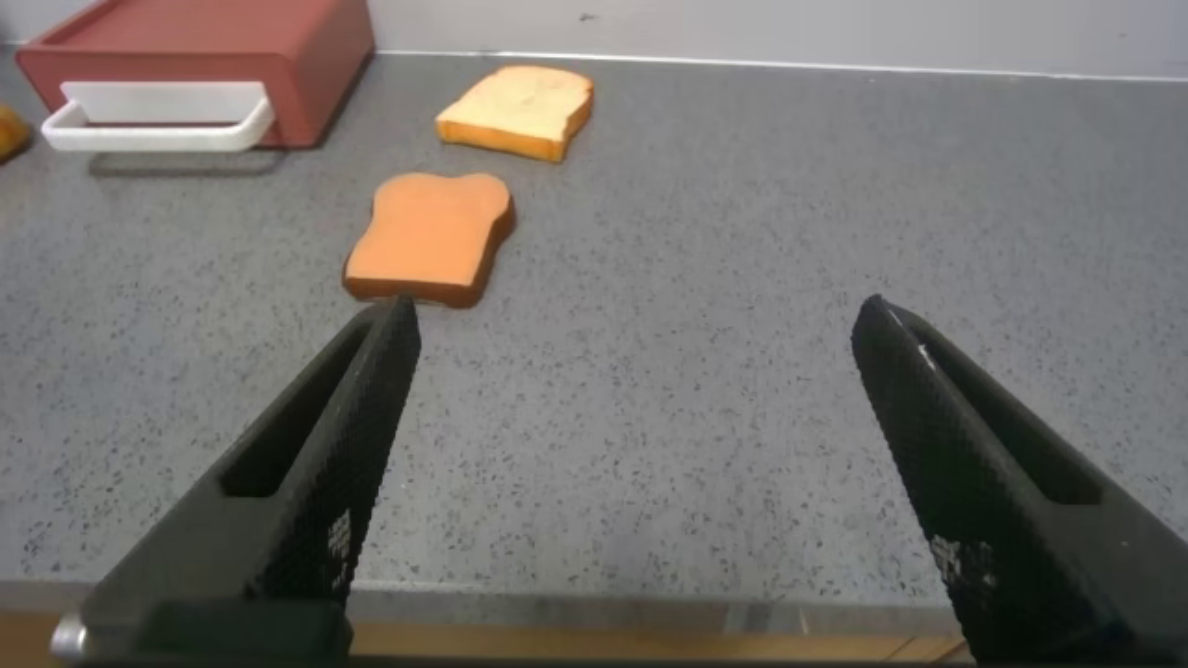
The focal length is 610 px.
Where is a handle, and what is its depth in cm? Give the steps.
Position in the image: (130, 102)
Endpoints: (51, 116), (273, 116)
Span in pixels = 273 - 51 = 222 px
Actual span ~ 15.5 cm
Depth = focal length * actual span / span in pixels = 610 * 15.5 / 222 = 42.6 cm
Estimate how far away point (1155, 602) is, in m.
0.06
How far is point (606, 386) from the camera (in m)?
0.33
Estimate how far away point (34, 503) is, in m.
0.27
